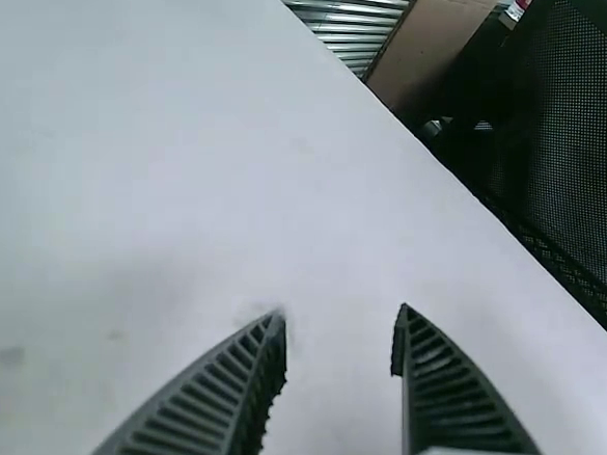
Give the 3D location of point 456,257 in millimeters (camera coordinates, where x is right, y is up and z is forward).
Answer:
(119, -23, 363)

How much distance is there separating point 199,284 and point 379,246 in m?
0.138

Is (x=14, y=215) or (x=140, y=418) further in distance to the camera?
(x=14, y=215)

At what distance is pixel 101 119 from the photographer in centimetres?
27.5

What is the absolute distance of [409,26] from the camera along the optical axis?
0.933 meters

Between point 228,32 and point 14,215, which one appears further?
point 228,32

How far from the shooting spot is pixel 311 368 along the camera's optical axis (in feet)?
0.782

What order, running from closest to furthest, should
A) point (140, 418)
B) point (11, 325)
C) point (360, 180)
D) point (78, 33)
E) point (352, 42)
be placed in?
point (140, 418) < point (11, 325) < point (78, 33) < point (360, 180) < point (352, 42)

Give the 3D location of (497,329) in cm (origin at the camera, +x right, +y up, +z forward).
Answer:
(13.8, -7.3, 33.1)

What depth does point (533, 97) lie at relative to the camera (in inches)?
24.50

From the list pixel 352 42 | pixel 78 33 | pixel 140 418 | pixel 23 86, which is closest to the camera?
pixel 140 418

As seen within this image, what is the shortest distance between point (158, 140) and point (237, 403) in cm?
22.3

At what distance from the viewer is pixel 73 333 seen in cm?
19.5

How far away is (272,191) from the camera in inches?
12.14

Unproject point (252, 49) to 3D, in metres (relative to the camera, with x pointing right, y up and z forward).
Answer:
(-0.044, 0.154, 0.410)

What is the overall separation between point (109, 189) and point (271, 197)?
98 millimetres

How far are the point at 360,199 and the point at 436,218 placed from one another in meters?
0.077

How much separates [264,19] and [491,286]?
0.321 meters

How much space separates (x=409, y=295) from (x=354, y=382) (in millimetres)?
86

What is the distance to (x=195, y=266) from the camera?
243 millimetres

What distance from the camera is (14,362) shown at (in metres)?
0.178

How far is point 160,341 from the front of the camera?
8.27 inches

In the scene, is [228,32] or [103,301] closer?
[103,301]
